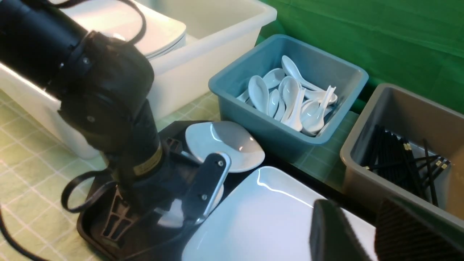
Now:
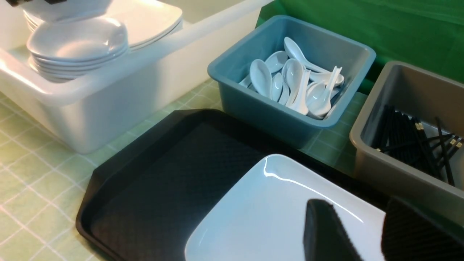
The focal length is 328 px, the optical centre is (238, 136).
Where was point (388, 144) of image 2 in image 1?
[376, 163]
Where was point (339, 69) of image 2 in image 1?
[333, 88]
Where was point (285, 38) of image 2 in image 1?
[283, 56]
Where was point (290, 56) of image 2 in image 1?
[287, 74]
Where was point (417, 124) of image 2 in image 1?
[405, 145]
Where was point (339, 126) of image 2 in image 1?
[331, 143]
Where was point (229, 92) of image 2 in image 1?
[227, 105]
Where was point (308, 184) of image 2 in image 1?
[299, 197]
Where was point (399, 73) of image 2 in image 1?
[390, 95]
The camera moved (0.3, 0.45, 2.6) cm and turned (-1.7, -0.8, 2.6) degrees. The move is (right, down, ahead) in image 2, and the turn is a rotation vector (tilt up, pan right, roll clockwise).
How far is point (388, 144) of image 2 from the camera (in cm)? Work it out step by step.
Match in image 1: (376, 163)
Lens distortion: small
With the camera's turn undone = (376, 163) rotated by (1.7, 0.8, -2.6) degrees = (382, 147)
Shift in x = 382 − 388 = -6 px, too small to triangulate
Depth by eye ≈ 56.4 cm
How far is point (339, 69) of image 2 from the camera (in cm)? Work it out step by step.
Match in image 1: (333, 88)
Lens distortion: small
With the camera's turn undone = (333, 88) rotated by (1.7, 0.8, -2.6) degrees = (336, 73)
Shift in y = 73 − 69 = 4 px, too small to triangulate
Depth by eye ≈ 62.9 cm
